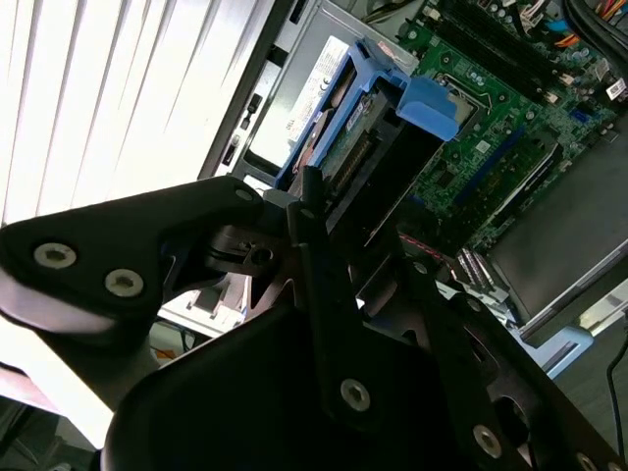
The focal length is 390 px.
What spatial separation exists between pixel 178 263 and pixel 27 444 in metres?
2.775

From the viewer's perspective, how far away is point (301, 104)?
0.281 metres

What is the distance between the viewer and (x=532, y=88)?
0.393m

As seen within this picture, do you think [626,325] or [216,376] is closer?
[216,376]

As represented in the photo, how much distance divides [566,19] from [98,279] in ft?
1.308

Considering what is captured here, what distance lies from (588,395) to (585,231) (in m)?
2.174

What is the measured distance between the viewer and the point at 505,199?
391 millimetres

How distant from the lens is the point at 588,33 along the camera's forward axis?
317mm

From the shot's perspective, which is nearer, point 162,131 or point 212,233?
point 212,233

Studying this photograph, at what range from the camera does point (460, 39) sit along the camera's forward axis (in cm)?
37.4

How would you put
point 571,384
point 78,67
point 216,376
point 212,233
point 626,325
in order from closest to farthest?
point 216,376, point 212,233, point 78,67, point 626,325, point 571,384

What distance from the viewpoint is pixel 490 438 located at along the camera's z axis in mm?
71

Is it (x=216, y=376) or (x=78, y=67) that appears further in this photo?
(x=78, y=67)

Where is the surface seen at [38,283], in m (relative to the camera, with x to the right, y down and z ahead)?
(-0.045, 0.008, 0.063)

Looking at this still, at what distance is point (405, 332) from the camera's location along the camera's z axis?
103mm

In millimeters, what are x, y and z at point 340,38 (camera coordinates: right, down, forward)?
(18, -129, 257)

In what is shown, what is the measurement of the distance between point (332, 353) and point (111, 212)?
55mm

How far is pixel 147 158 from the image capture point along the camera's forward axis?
18.72 inches

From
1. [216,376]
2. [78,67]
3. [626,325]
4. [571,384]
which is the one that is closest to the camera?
[216,376]

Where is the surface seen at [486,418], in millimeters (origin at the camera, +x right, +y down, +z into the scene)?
(33, 36, 74)

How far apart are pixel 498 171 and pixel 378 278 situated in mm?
347

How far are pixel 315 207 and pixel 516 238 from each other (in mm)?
430

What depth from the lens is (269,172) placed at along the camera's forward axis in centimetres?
30.9
